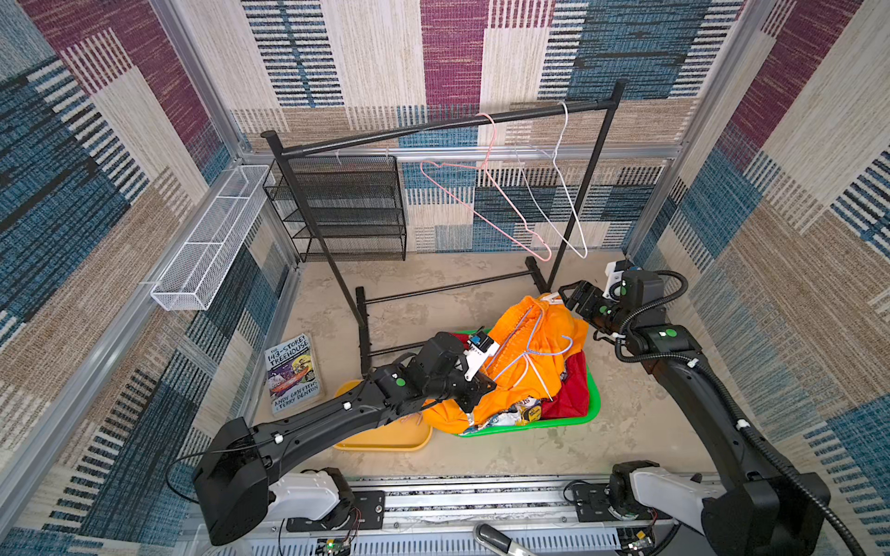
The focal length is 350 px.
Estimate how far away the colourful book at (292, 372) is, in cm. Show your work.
Opposite edges: (266, 377), (317, 368)
Physical size ≈ 14.0 cm
Apparent size = sqrt((317 - 266)^2 + (377 - 368)^2) = 52 px
Depth = focal length * physical size / apparent size = 350 * 14.0 / 52 = 94.2 cm
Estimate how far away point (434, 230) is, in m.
1.20
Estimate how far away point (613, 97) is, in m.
0.66
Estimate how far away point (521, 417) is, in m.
0.76
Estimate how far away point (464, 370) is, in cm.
68.7
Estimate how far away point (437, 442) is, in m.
0.84
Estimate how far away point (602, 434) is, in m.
0.84
